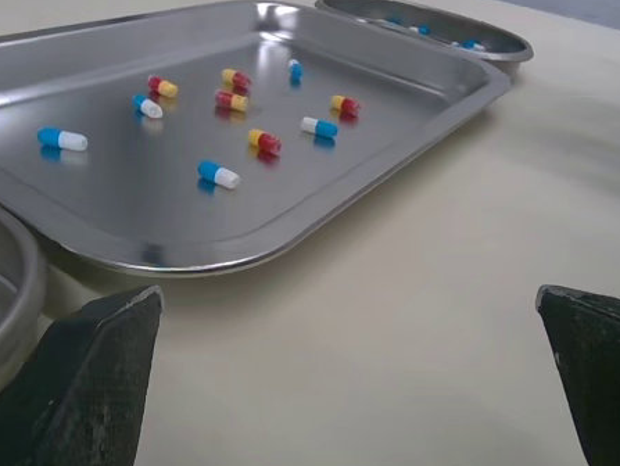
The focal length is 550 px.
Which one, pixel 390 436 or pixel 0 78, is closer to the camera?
pixel 390 436

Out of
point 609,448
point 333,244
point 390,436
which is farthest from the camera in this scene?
point 333,244

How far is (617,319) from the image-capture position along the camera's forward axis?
77mm

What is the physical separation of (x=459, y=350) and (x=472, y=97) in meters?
0.186

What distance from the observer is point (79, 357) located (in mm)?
67

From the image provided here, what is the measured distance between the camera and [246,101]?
302mm

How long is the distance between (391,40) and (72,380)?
368 millimetres

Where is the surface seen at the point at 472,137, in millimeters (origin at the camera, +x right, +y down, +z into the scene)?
(92, -53, 310)

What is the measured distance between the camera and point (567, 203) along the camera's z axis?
0.261 m

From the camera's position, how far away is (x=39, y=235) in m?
0.153

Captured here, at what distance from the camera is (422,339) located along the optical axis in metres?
0.169

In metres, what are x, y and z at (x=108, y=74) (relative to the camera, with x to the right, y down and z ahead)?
(-0.115, -0.091, 0.317)

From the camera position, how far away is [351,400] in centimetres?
14.6

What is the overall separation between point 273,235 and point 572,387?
99 mm

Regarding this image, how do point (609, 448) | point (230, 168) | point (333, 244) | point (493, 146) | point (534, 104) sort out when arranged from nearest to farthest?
point (609, 448) < point (333, 244) < point (230, 168) < point (493, 146) < point (534, 104)

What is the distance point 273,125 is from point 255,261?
14.6 cm

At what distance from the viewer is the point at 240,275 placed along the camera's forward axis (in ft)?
0.595

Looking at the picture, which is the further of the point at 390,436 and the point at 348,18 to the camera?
the point at 348,18

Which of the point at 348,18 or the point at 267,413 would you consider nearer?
the point at 267,413

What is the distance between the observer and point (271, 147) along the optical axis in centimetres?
26.1

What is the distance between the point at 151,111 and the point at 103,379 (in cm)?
22.6

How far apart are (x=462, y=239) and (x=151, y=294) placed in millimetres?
152

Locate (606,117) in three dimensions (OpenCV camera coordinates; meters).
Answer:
(0.201, -0.078, 0.373)
